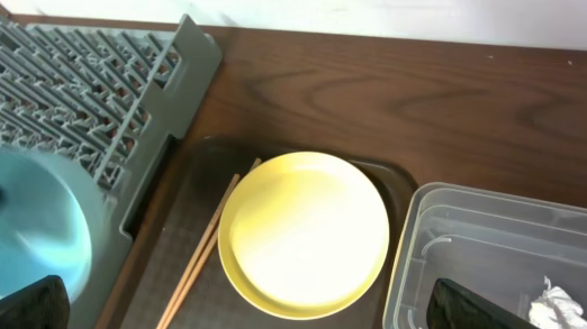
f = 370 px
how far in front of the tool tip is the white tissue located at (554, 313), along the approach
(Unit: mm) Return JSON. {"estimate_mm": 150}
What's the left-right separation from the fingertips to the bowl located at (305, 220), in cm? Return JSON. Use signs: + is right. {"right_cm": 6.8}
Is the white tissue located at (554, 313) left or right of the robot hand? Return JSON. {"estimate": "right"}
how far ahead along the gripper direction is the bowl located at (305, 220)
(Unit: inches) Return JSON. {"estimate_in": 11.2}
